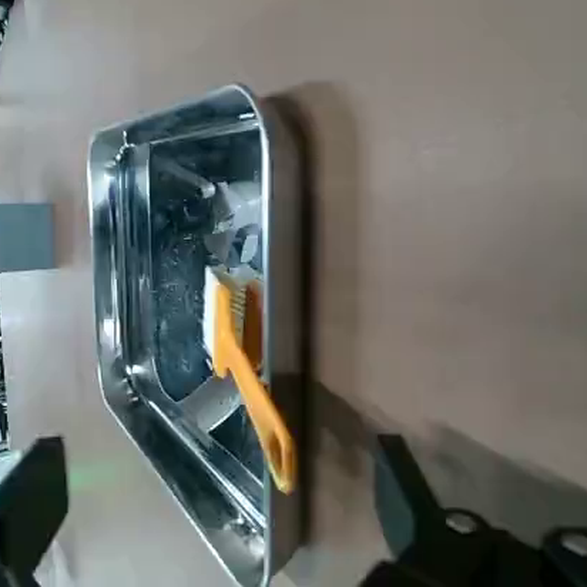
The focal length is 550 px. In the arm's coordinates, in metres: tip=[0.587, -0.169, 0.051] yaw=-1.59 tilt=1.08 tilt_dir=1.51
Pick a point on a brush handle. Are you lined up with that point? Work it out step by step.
Brush handle: pixel (278, 445)
Spot straight below the gripper: (372, 406)
Gap right in the picture: about -0.009 m
Gap up in the picture: about -0.010 m
Picture right, in the arm's axes = (cos(yaw), sin(yaw)) = (cos(-1.59), sin(-1.59)) = (-0.019, -1.000)
Picture up, in the arm's axes = (-sin(yaw), cos(yaw)) = (1.000, -0.019)
Move = gap right * picture right + gap up * picture up = -0.009 * (-0.019, -1.000) + (-0.010) * (1.000, -0.019) = (-0.010, 0.009) m
Target = tip + move = (0.587, -0.169) + (-0.010, 0.009) = (0.577, -0.160) m
Distance to move = sqrt((-0.010)^2 + 0.009^2) = 0.013 m
Lined up (within 0.02 m)? 0.013 < 0.02, so yes
